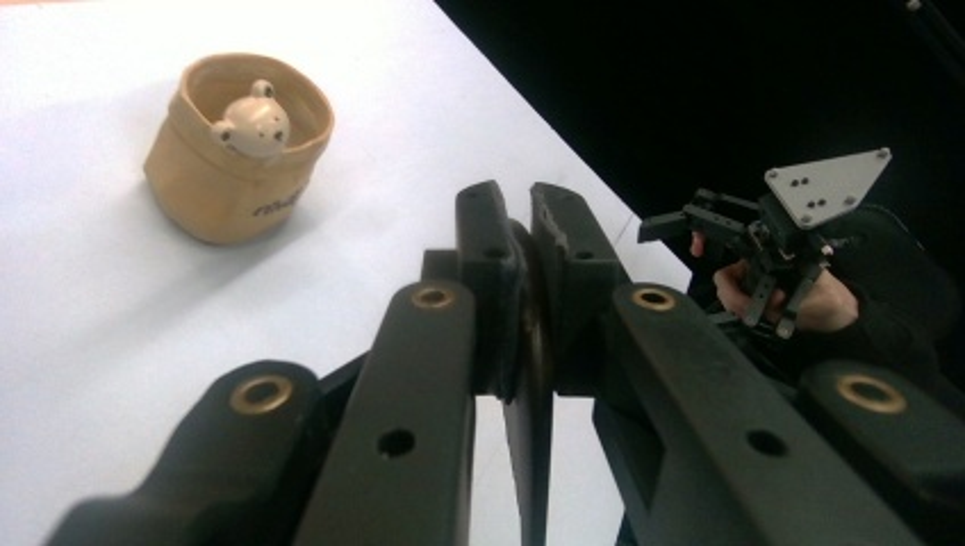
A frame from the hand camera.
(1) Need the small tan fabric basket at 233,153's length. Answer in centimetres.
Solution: 10.6 cm, roughly.
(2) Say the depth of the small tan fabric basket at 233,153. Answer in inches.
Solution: About 8.9 in.
